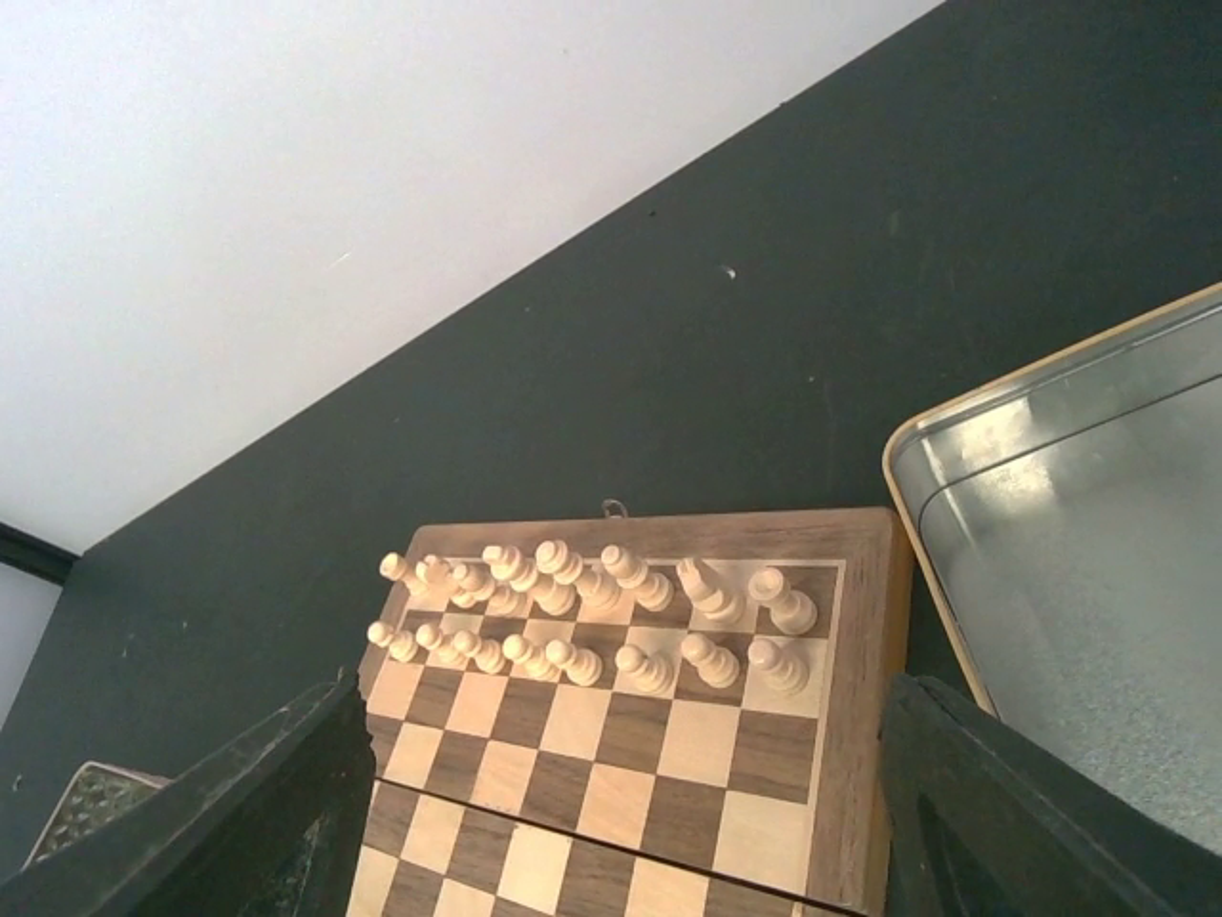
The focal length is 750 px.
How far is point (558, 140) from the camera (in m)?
0.57
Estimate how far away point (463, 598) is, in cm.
39.5
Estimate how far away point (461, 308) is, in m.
0.67
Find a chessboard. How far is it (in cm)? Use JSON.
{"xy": [739, 784], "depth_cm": 26.9}
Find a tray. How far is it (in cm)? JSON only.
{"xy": [1058, 491], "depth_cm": 28.5}
